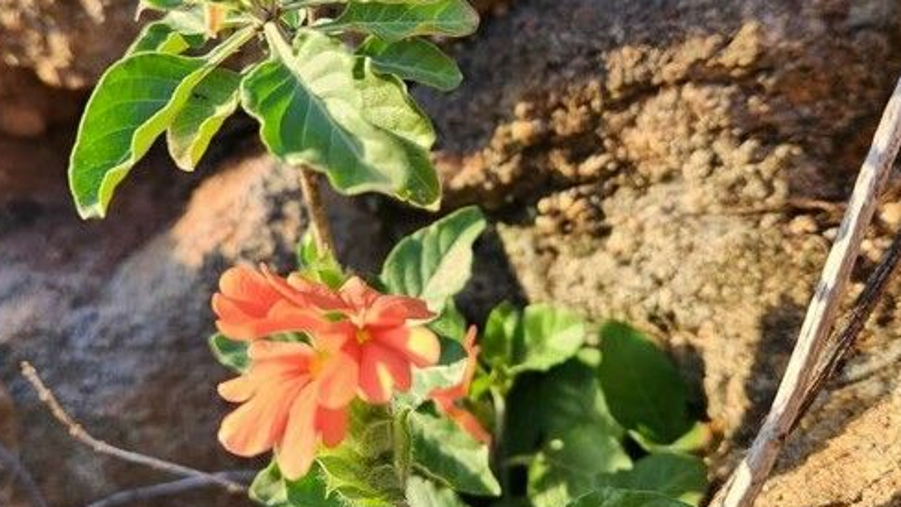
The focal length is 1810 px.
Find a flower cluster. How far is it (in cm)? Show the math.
Position in the image: (319, 360)
Endpoints: (220, 386), (474, 345)
Apparent size = √((474 - 220)² + (386 - 345)²) = 257 px
Physical size ≈ 6.0 cm
Distance = focal length × physical size / apparent size = 1810 × 6.0 / 257 = 42.3 cm
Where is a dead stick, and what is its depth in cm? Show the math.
Position in the image: (117, 448)
Endpoints: (19, 369), (244, 493)
Apparent size = √((244 - 19)² + (493 - 369)²) = 257 px
Physical size ≈ 7.5 cm
Distance = focal length × physical size / apparent size = 1810 × 7.5 / 257 = 52.8 cm
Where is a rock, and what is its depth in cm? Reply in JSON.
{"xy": [135, 343], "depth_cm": 57.8}
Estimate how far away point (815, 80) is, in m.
0.522
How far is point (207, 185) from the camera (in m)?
0.596
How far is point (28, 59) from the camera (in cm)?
57.3
